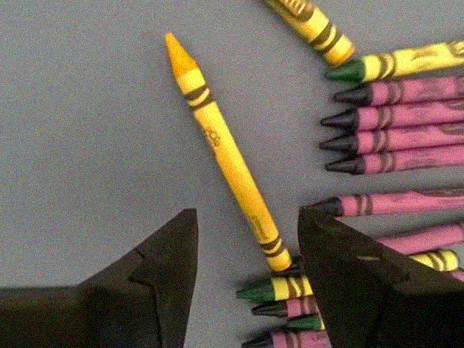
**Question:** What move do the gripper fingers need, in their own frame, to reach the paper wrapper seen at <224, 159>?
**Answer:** For the jaws to reach the paper wrapper seen at <224, 159>, they need to travel 1 centimeter to the left, 2 centimeters up and 1 centimeter forward.

